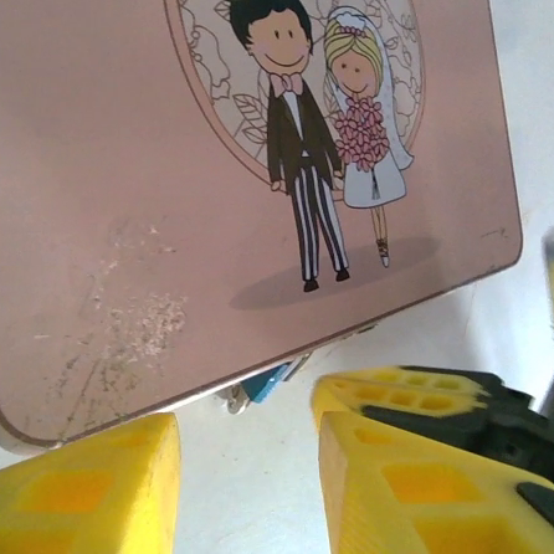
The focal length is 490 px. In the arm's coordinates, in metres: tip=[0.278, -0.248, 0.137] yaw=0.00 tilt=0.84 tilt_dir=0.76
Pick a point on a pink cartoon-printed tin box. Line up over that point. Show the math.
Pink cartoon-printed tin box: at (191, 168)
Where the gripper would land: (157, 406)
Error right in the picture ≈ 0.010 m
Error up in the picture ≈ 0.062 m
Picture right, in the arm's axes = (cos(yaw), sin(yaw)) = (cos(0.00), sin(0.00)) = (1.000, 0.000)
Picture up, in the arm's axes = (-sin(yaw), cos(yaw)) = (0.000, 1.000)
Move = error right * picture right + error up * picture up = 0.010 * (1.000, 0.000) + 0.062 * (0.000, 1.000) = (0.010, 0.062) m
New position = tip + move = (0.278, -0.248) + (0.010, 0.062) = (0.288, -0.186) m
Distance to move = sqrt(0.010^2 + 0.062^2) = 0.063 m
Lined up already (within 0.02 m)? 0.063 >= 0.02, so no
